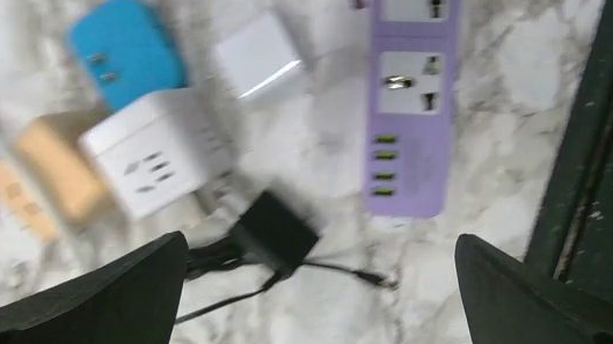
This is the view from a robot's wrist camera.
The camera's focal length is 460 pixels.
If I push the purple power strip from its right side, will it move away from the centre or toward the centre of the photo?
Toward the centre
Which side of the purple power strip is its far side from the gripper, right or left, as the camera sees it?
Right
